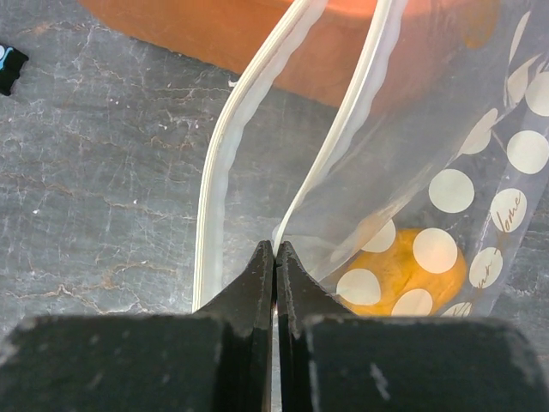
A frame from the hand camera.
Q: how far away is point <362, 361> from the camera in this shot
A: about 32 millimeters
Q: the depth at point <545, 18>?
A: about 300 millimeters
Q: Between point <518, 190> and point <121, 122>, which is further from where the shot was taken?
A: point <121, 122>
Q: How far are point <191, 91> and point <362, 361> from each other?
A: about 355 millimeters
Q: Estimate how far from the lens point <305, 152> is.
A: about 323 millimeters
Q: What's the depth of point <191, 91> in this frame?
A: about 353 millimeters
Q: Is point <147, 142> less than 710 millimeters away from where the picture was taken? (Y/N)
A: Y
